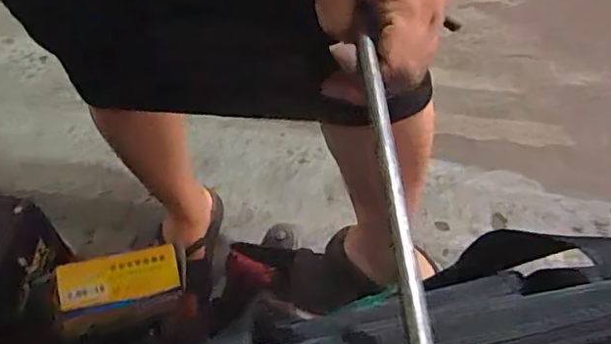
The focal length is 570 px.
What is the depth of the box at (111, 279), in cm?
73.8
